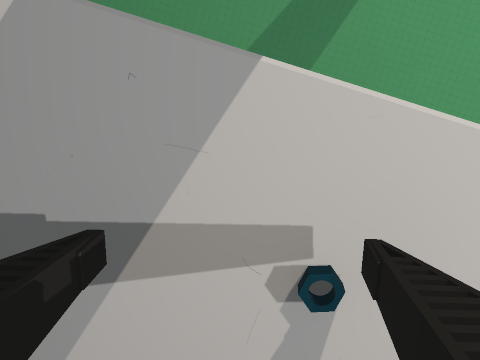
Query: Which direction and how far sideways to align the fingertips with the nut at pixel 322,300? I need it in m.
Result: 0.034 m right.
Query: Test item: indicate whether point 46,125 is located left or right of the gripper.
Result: Left.
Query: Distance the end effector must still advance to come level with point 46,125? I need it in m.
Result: 0.022 m.
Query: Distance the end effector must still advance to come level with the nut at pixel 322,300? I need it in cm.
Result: 1.0 cm.
